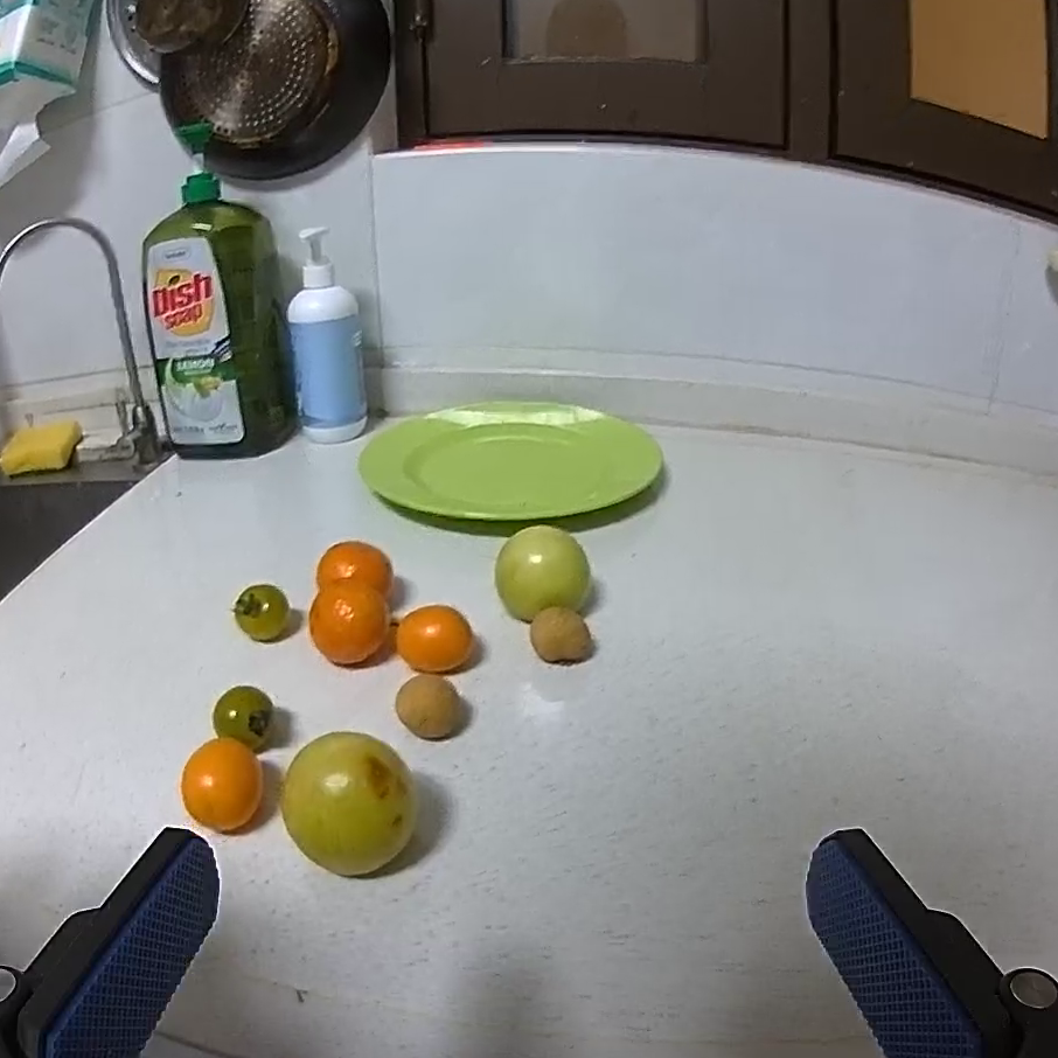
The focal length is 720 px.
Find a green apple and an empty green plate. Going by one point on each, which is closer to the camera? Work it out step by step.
Green apple: at (541, 572), depth ~ 35.6 cm
Empty green plate: at (512, 461), depth ~ 54.4 cm
Compare the depths: 35.6 < 54.4
Answer: green apple
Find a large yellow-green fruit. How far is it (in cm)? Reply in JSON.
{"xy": [348, 804], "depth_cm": 22.6}
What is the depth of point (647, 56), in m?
0.516
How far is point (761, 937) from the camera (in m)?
0.222
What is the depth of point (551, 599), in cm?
35.9
